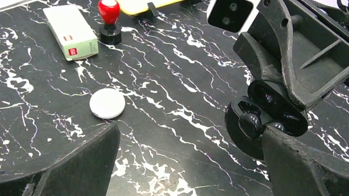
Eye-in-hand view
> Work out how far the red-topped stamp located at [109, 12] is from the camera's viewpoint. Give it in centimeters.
Approximately 40.1 centimeters.
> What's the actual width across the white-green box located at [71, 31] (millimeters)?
Approximately 60 millimeters.
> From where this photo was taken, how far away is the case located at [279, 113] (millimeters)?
Approximately 161 millimeters.
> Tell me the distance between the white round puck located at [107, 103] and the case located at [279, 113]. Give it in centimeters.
Approximately 26.2 centimeters.
